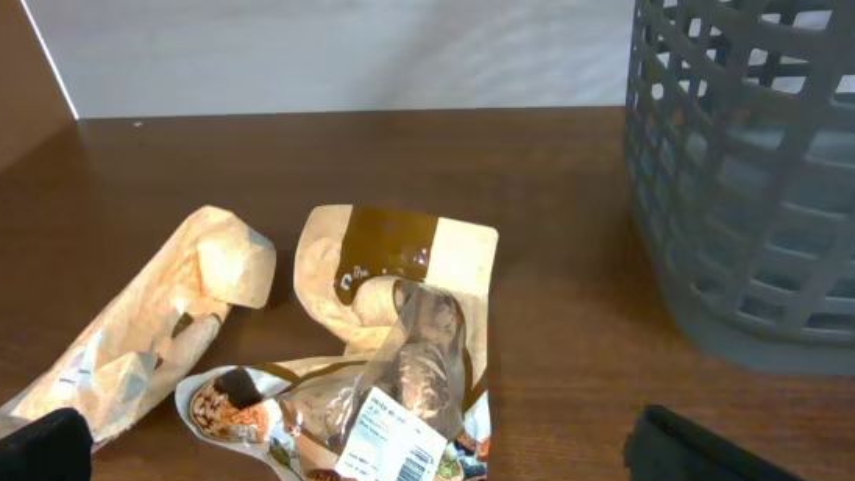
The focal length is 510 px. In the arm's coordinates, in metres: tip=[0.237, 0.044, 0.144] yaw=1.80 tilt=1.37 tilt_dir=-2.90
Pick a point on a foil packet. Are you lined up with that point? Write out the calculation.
Foil packet: at (364, 422)
Where the gripper would land if it went straight down: below the image
Offset right in the image ≈ -0.014 m
Offset up in the image ≈ 0.074 m
Image right, in the arm's axes = (cos(yaw), sin(yaw)) = (cos(1.80), sin(1.80)) = (-0.227, 0.974)
Image up, in the arm's axes = (-sin(yaw), cos(yaw)) = (-0.974, -0.227)
Move = offset right × image right + offset up × image up = -0.014 × (-0.227, 0.974) + 0.074 × (-0.974, -0.227) = (-0.069, -0.030) m
Goal = tip + move = (0.237, 0.044) + (-0.069, -0.030) = (0.168, 0.014) m
Distance to move = √((-0.069)² + (-0.030)²) = 0.075 m
Lined up (within 0.02 m)? 0.075 ≥ 0.02, so no
